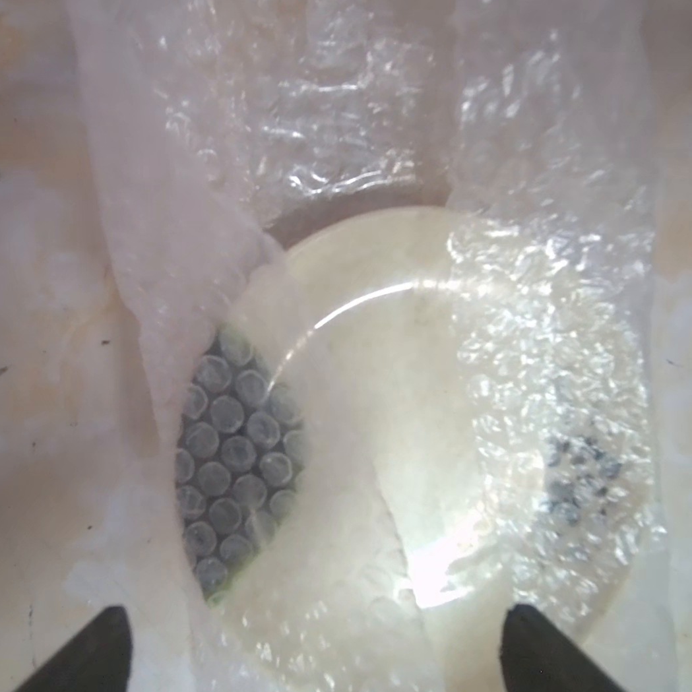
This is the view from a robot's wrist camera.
Query: How far must the fingertips go to be at the plate at 361,400? Give it in metres.
Result: 0.072 m
